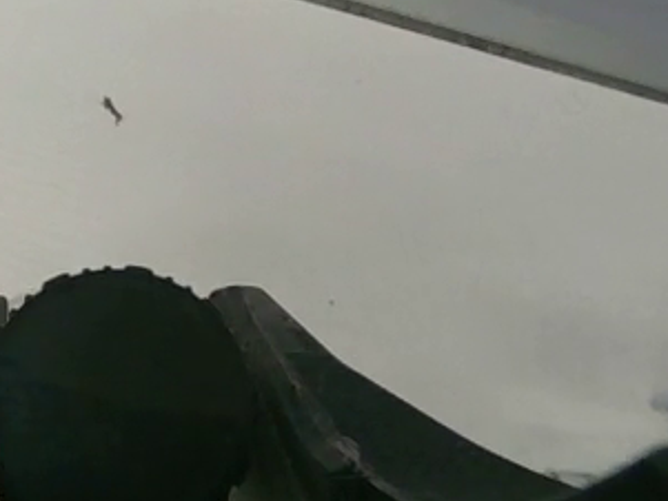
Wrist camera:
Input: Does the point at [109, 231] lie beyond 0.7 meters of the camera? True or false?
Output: False.
